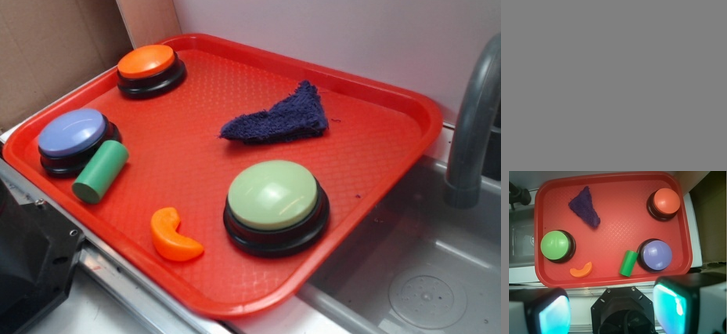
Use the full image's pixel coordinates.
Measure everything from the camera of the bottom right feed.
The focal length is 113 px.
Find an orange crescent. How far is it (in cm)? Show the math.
Pixel: (581, 270)
Edge pixels: (571, 274), (592, 267)
Size in the image = √((592 - 571)² + (274 - 267)²) = 22 px
Real size ≈ 5.6 cm
Depth = focal length × real size / size in the image = 113 × 5.6 / 22 = 28.8 cm
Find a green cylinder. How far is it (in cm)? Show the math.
Pixel: (628, 263)
Edge pixels: (624, 275), (633, 251)
Size in the image = √((633 - 624)² + (275 - 251)²) = 26 px
Real size ≈ 6.2 cm
Depth = focal length × real size / size in the image = 113 × 6.2 / 26 = 26.9 cm
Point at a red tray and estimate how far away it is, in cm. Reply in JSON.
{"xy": [611, 273], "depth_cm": 29.3}
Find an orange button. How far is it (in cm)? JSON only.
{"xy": [665, 201], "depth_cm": 27.8}
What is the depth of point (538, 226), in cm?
28.9
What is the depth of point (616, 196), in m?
0.31
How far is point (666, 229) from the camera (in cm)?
30.6
